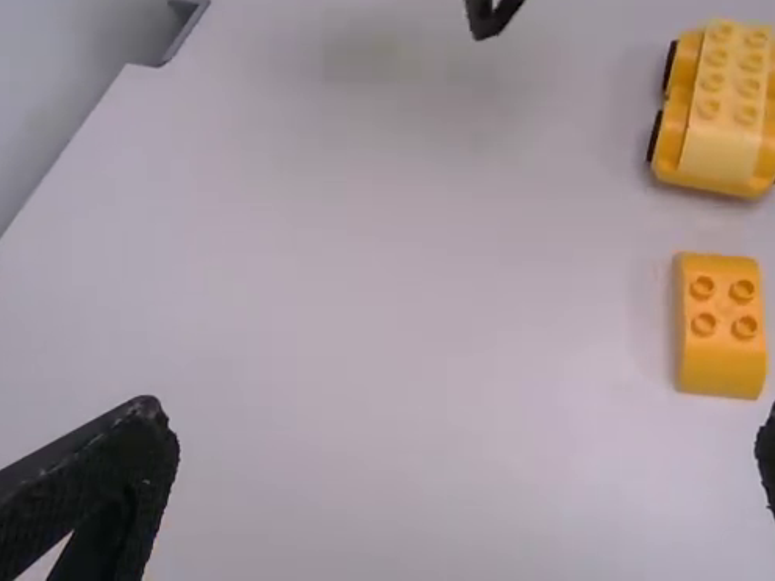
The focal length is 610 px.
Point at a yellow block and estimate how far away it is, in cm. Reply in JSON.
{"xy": [722, 330], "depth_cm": 24.6}
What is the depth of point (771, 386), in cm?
25.1
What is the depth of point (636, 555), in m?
0.228
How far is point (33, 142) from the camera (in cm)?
37.1
